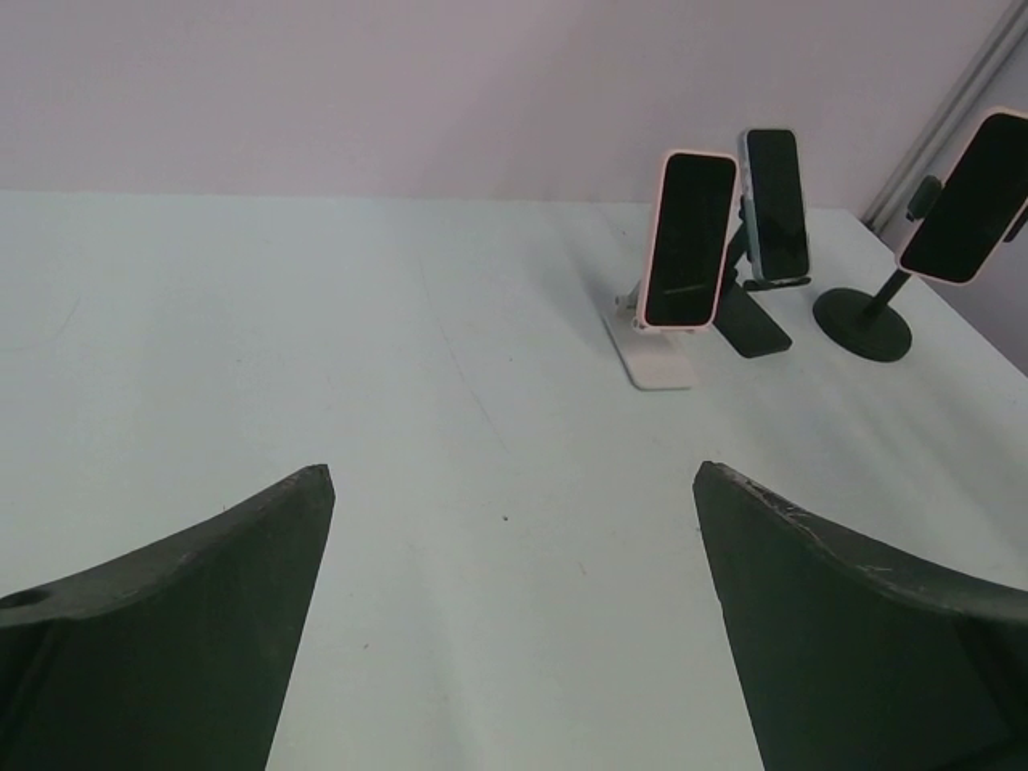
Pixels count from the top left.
### Figure out the length of the phone at column 680, row 288. In centimetres, please. Leave out the unit.
14.8

### what depth is the black stand at column 744, row 322 at
In centimetres, please. Leave out the unit.
66.8

### Estimate how far the white stand at column 654, row 362 lies from the black stand at column 744, row 322 in the physical scene. In centimetres, please. Leave out the unit.
14.2

### Could you estimate how far the phone at column 680, row 288 is from the camera (centimetres)? Leave out the unit.
54.9

